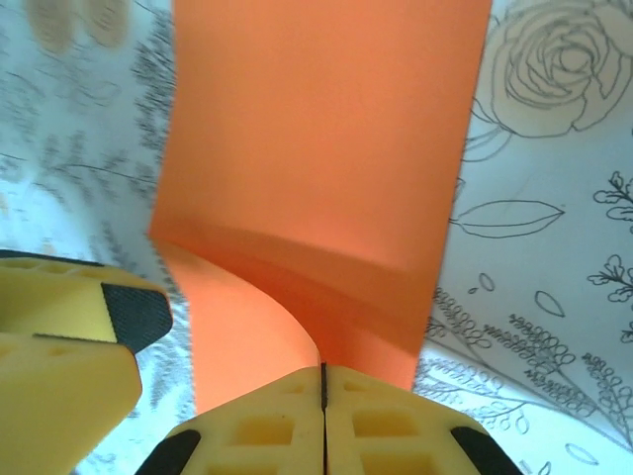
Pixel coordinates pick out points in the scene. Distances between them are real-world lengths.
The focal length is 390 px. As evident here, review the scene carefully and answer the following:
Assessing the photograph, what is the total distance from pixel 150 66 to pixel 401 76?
3.61 inches

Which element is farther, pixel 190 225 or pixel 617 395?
pixel 190 225

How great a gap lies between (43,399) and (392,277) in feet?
0.265

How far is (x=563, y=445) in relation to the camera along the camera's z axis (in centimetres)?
8.9

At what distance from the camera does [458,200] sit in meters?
0.088

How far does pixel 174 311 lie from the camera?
0.538 ft

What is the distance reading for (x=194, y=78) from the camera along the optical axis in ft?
0.402

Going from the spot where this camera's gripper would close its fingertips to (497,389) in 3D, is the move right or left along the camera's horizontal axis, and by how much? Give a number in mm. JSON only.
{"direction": "right", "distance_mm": 43}

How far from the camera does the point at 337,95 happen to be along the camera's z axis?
0.097 m

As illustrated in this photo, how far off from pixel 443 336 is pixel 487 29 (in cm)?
7.1

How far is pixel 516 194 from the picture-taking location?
81 millimetres

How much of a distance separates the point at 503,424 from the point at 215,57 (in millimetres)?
129

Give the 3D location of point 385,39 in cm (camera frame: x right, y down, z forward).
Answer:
(1.5, -4.5, 8.7)

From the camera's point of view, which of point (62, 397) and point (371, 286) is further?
point (371, 286)

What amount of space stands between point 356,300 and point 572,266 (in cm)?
5.3

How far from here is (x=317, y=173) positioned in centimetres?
10.6

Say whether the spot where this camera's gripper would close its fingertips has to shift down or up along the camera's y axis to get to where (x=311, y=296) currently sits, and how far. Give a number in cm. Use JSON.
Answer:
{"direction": "up", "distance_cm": 1.8}

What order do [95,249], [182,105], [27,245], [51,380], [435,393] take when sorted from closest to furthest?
[51,380] → [435,393] → [182,105] → [95,249] → [27,245]

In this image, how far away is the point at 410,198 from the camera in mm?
94

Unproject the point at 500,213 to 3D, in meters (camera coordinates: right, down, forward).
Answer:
(0.039, -0.005, 0.084)

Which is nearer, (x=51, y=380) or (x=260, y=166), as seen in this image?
(x=51, y=380)

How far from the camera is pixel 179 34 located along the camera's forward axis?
0.397ft

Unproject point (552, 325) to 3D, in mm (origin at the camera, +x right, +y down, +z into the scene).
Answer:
(51, 19, 84)

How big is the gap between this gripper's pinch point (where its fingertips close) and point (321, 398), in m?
0.022

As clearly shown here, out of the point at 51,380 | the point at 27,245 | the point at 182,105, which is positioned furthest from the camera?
the point at 27,245

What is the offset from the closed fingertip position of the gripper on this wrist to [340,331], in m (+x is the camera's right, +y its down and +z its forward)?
(0.005, -0.008, 0.021)

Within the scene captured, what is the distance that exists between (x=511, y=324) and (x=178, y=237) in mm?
116
